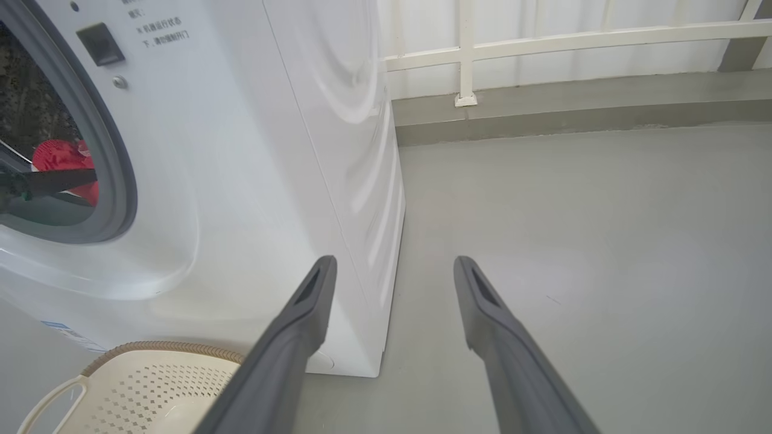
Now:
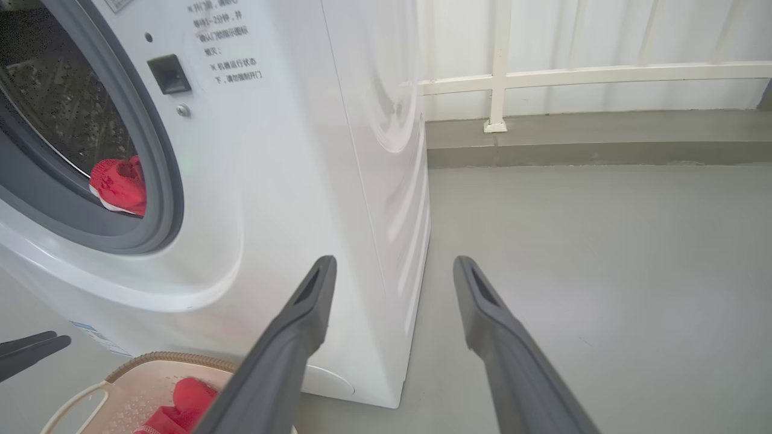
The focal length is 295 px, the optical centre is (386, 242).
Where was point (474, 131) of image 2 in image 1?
[445, 106]
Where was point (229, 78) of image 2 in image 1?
[157, 41]
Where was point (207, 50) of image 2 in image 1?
[131, 13]
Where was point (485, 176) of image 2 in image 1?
[458, 151]
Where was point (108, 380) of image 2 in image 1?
[84, 374]
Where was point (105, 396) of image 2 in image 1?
[82, 390]
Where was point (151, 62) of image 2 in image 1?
[80, 33]
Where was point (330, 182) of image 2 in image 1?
[275, 146]
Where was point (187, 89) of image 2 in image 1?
[120, 59]
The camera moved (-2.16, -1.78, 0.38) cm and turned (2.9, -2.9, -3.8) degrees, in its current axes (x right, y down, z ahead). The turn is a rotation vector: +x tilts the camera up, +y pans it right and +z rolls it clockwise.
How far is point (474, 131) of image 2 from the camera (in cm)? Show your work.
In image 1: (445, 106)
Lens distortion: small
With the camera's turn undone = (445, 106) rotated by (-2.9, 2.9, 3.8) degrees = (468, 127)
Disparity in x = 468 - 474 = -6 px, too small to triangulate
Depth by eye ≈ 106.8 cm
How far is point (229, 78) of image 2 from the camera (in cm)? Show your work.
In image 1: (157, 41)
Lens distortion: too large to triangulate
Depth by eye ≈ 15.7 cm
